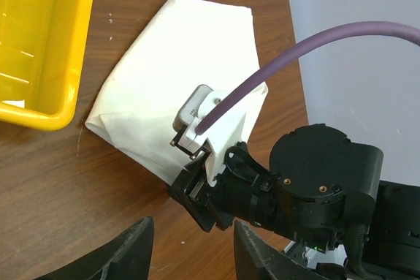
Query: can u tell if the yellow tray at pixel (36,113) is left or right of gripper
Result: left
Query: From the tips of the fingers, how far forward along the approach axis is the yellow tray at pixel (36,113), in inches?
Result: 3.7
